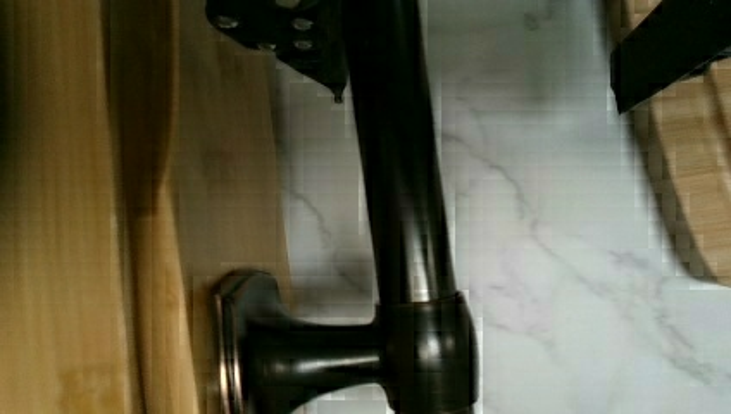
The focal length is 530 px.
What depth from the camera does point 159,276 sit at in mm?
107

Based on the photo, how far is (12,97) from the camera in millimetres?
103

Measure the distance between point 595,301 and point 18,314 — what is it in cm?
20.4

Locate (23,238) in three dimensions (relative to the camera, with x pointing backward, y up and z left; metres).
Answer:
(-0.103, -0.007, 0.068)

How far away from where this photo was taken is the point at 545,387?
22.7 centimetres

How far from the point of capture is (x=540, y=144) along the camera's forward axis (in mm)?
227

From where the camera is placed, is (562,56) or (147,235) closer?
(147,235)

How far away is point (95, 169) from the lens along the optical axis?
0.102m

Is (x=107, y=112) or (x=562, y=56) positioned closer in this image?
(x=107, y=112)

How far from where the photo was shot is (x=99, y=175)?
4.03 inches

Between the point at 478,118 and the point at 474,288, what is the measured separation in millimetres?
74

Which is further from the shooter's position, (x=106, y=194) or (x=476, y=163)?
(x=476, y=163)

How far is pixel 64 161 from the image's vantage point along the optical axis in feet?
0.336

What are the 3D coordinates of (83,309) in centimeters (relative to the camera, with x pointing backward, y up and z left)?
(-10.3, -2.1, 5.6)

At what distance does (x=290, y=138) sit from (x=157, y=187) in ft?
0.425

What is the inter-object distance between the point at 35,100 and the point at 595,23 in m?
0.208

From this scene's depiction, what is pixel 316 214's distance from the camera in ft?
0.769

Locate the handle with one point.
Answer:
[397, 188]
